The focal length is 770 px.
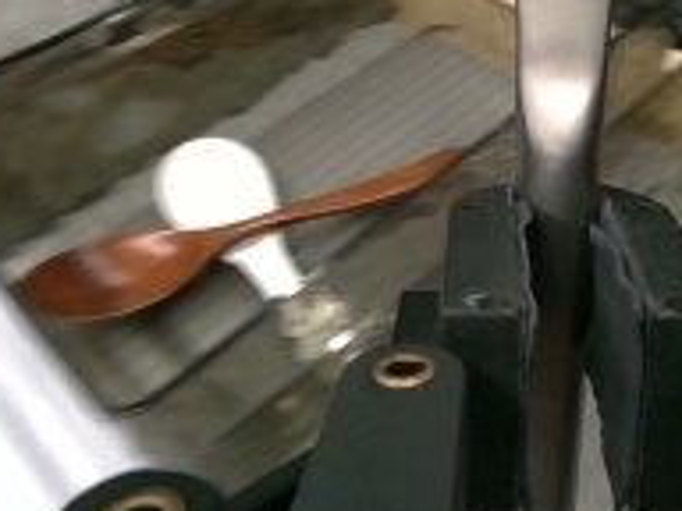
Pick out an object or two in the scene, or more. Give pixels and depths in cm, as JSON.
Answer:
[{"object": "white ceramic spoon", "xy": [222, 193], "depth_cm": 34.1}, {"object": "brown wooden spoon", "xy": [129, 271], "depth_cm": 31.2}]

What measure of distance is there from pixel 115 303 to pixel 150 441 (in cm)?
5.3

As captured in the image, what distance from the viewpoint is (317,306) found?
30.9cm

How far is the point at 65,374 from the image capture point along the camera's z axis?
315mm

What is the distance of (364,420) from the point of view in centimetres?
6.4

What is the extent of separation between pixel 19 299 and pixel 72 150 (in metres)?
0.081

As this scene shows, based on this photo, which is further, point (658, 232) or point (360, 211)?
point (360, 211)

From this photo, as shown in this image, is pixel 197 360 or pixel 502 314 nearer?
pixel 502 314

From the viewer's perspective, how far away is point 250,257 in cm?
31.7

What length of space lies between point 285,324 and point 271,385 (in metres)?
0.026

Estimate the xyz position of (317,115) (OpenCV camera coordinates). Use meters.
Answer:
(-0.010, -0.071, 0.390)

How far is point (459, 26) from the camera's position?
0.404 m

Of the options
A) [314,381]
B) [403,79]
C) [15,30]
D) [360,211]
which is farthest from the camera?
[15,30]

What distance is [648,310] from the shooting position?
0.071 meters

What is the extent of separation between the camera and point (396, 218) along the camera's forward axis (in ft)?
1.073

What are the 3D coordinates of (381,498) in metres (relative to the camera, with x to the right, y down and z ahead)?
(0.003, 0.017, 0.056)

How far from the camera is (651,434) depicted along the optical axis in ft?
0.239

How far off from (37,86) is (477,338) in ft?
0.987
